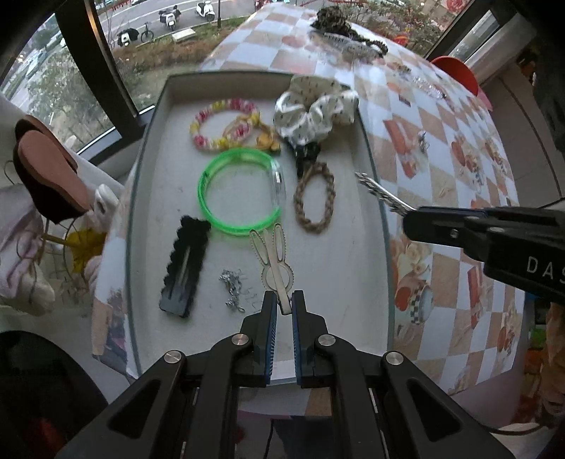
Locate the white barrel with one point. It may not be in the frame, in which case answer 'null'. null
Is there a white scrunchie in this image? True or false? true
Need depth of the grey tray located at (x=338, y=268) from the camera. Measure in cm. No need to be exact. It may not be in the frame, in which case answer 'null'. 19 cm
